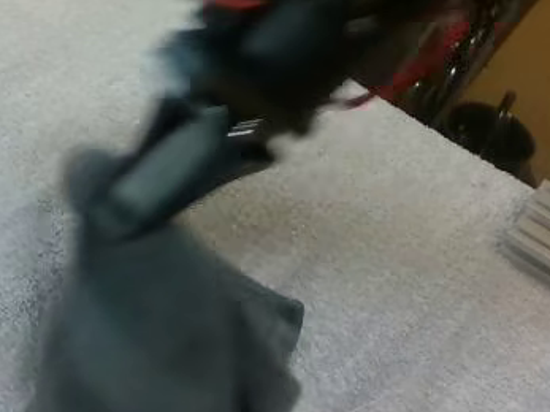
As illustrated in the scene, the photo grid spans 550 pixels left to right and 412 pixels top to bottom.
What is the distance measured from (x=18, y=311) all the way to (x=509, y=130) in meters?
1.221

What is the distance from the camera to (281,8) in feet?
1.110

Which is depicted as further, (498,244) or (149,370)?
(498,244)

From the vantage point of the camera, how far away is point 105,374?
1.426ft

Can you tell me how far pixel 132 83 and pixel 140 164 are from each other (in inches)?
8.79

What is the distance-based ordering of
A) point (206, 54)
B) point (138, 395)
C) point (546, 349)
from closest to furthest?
1. point (206, 54)
2. point (138, 395)
3. point (546, 349)

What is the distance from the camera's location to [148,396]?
43.3cm

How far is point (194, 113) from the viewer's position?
0.354 metres

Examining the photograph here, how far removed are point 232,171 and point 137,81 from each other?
0.773ft

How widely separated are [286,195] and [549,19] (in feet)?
5.325

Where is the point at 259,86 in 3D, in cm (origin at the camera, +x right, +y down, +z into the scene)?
(-0.6, -4.3, 34.2)

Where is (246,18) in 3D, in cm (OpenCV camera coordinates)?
(-1.0, -6.7, 34.3)

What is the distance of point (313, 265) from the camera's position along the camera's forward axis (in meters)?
0.526

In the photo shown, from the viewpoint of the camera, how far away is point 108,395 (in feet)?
1.409

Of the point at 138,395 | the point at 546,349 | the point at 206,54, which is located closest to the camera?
the point at 206,54

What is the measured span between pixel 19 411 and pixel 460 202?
30.2 centimetres

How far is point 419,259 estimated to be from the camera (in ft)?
1.819

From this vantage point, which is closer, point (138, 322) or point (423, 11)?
point (423, 11)

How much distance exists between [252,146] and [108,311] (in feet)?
0.450

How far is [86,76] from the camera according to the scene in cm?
57.0

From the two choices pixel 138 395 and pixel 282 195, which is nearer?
pixel 138 395

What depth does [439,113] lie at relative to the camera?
1217 mm

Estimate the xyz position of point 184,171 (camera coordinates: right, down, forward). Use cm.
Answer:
(-3.4, -1.3, 35.9)
